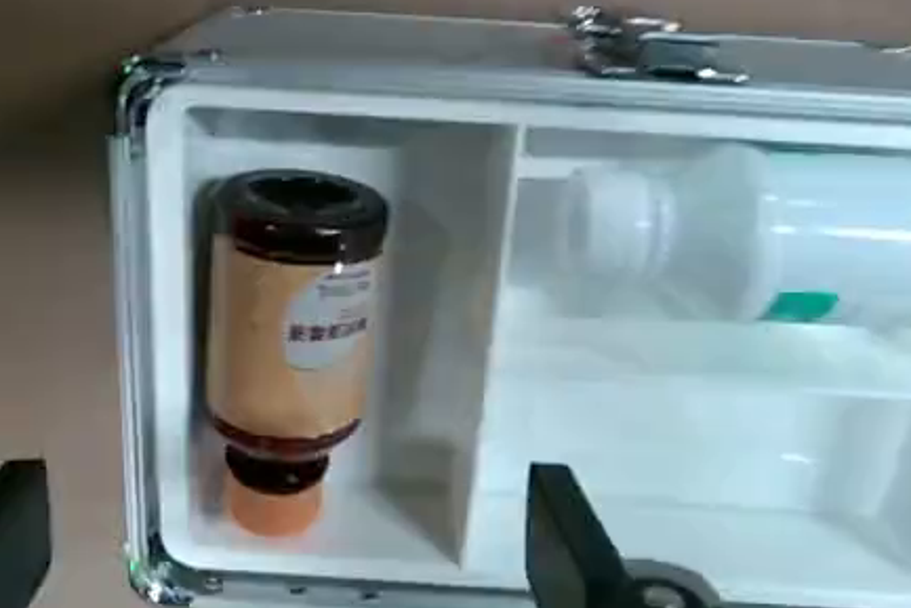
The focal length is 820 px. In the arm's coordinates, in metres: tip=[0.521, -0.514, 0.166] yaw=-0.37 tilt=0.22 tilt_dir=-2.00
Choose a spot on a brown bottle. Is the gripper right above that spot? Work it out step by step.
Brown bottle: pixel (297, 247)
Spot straight below the gripper: (307, 353)
Error right in the image ≈ -0.001 m
Error up in the image ≈ 0.027 m
Image right, in the arm's axes = (cos(yaw), sin(yaw)) = (cos(-0.37), sin(-0.37)) = (0.932, -0.362)
Image up, in the arm's axes = (-sin(yaw), cos(yaw)) = (0.362, 0.932)
Move = error right * image right + error up * image up = -0.001 * (0.932, -0.362) + 0.027 * (0.362, 0.932) = (0.009, 0.026) m
New position = tip + move = (0.521, -0.514) + (0.009, 0.026) = (0.530, -0.488) m
Length of the move = sqrt(0.009^2 + 0.026^2) = 0.028 m
Lined up (within 0.02 m)? 0.028 >= 0.02, so no
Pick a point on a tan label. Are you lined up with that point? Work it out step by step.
Tan label: pixel (293, 327)
Spot straight below the gripper: (307, 353)
Error right in the image ≈ -0.003 m
Error up in the image ≈ 0.007 m
Image right, in the arm's axes = (cos(yaw), sin(yaw)) = (cos(-0.37), sin(-0.37)) = (0.932, -0.362)
Image up, in the arm's axes = (-sin(yaw), cos(yaw)) = (0.362, 0.932)
Move = error right * image right + error up * image up = -0.003 * (0.932, -0.362) + 0.007 * (0.362, 0.932) = (0.000, 0.008) m
New position = tip + move = (0.521, -0.514) + (0.000, 0.008) = (0.521, -0.506) m
Length of the move = sqrt(0.000^2 + 0.008^2) = 0.008 m
Lined up (within 0.02 m)? 0.008 < 0.02, so yes
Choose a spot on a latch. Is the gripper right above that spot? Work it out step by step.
Latch: pixel (619, 43)
Spot straight below the gripper: (307, 353)
Error right in the image ≈ 0.072 m
Error up in the image ≈ 0.073 m
Image right, in the arm's axes = (cos(yaw), sin(yaw)) = (cos(-0.37), sin(-0.37)) = (0.932, -0.362)
Image up, in the arm's axes = (-sin(yaw), cos(yaw)) = (0.362, 0.932)
Move = error right * image right + error up * image up = 0.072 * (0.932, -0.362) + 0.073 * (0.362, 0.932) = (0.094, 0.042) m
New position = tip + move = (0.521, -0.514) + (0.094, 0.042) = (0.615, -0.472) m
Length of the move = sqrt(0.094^2 + 0.042^2) = 0.103 m
Lined up (within 0.02 m)? 0.103 >= 0.02, so no
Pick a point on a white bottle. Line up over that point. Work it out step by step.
White bottle: pixel (737, 232)
Spot straight below the gripper: (307, 353)
Error right in the image ≈ 0.100 m
Error up in the image ≈ 0.031 m
Image right, in the arm's axes = (cos(yaw), sin(yaw)) = (cos(-0.37), sin(-0.37)) = (0.932, -0.362)
Image up, in the arm's axes = (-sin(yaw), cos(yaw)) = (0.362, 0.932)
Move = error right * image right + error up * image up = 0.100 * (0.932, -0.362) + 0.031 * (0.362, 0.932) = (0.104, -0.007) m
New position = tip + move = (0.521, -0.514) + (0.104, -0.007) = (0.625, -0.521) m
Length of the move = sqrt(0.104^2 + (-0.007)^2) = 0.104 m
Lined up to begin with (within 0.02 m)? 0.104 >= 0.02, so no
